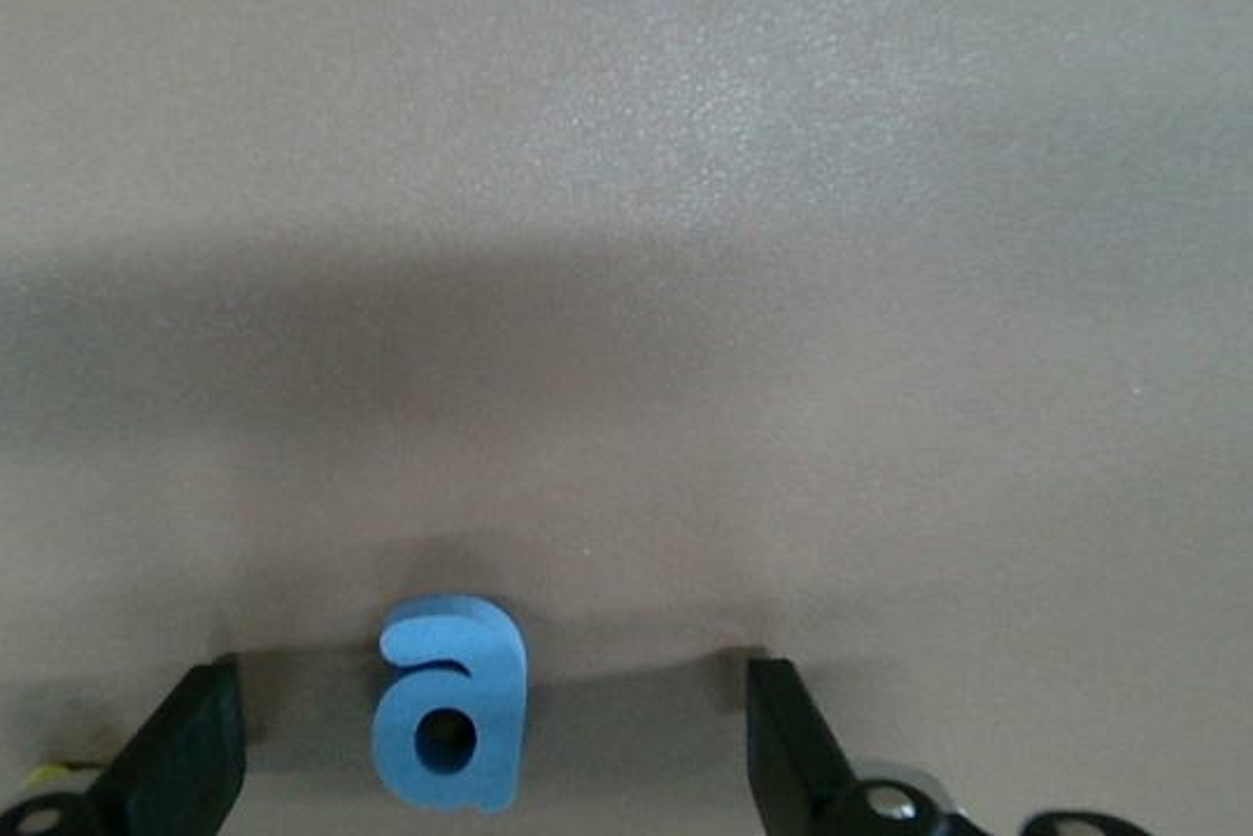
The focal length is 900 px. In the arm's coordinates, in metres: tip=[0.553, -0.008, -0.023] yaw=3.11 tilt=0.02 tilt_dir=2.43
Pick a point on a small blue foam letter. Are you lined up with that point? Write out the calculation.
Small blue foam letter: pixel (450, 718)
Spot straight below the gripper: (492, 683)
Offset right in the picture ≈ -0.006 m
Offset up in the picture ≈ 0.003 m
Picture right, in the arm's axes = (cos(yaw), sin(yaw)) = (cos(3.11), sin(3.11)) = (-1.000, 0.032)
Picture up, in the arm's axes = (-sin(yaw), cos(yaw)) = (-0.032, -1.000)
Move = offset right × picture right + offset up × picture up = -0.006 × (-1.000, 0.032) + 0.003 × (-0.032, -1.000) = (0.006, -0.003) m
Target = tip + move = (0.553, -0.008) + (0.006, -0.003) = (0.559, -0.011) m
Length of the move = √(0.006² + (-0.003)²) = 0.007 m
Lined up (within 0.02 m)? 0.007 < 0.02, so yes
